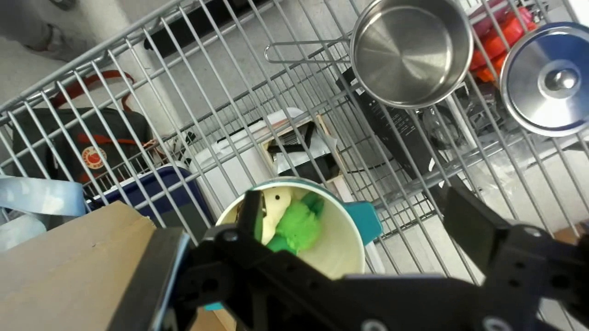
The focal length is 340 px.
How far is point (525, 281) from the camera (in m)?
0.087
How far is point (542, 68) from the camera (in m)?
0.303
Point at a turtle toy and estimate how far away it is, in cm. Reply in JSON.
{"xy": [298, 225], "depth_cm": 28.5}
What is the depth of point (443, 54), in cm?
29.7
